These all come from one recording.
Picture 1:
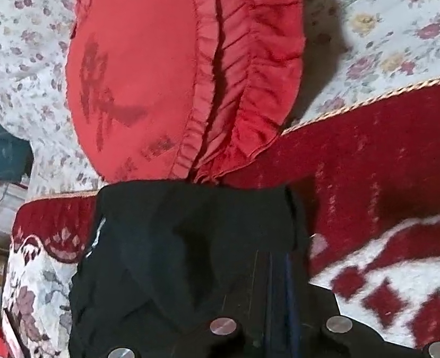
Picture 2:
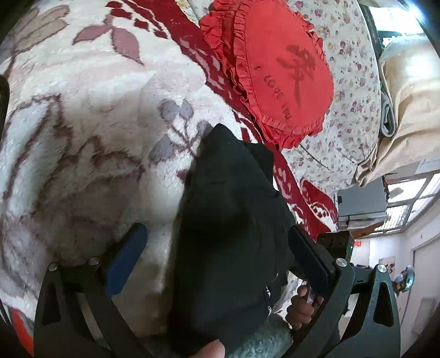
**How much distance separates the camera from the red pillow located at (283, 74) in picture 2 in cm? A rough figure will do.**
The red pillow located at (283, 74) in picture 2 is at a depth of 25 centimeters.

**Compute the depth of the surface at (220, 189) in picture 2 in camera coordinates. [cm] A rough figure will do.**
In camera coordinates, the surface at (220, 189) in picture 2 has a depth of 14 centimeters.

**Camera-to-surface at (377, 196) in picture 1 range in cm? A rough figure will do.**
The z-distance from the camera to the surface at (377, 196) in picture 1 is 18 centimeters.

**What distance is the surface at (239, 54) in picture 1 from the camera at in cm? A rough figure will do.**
The surface at (239, 54) in picture 1 has a depth from the camera of 26 centimeters.

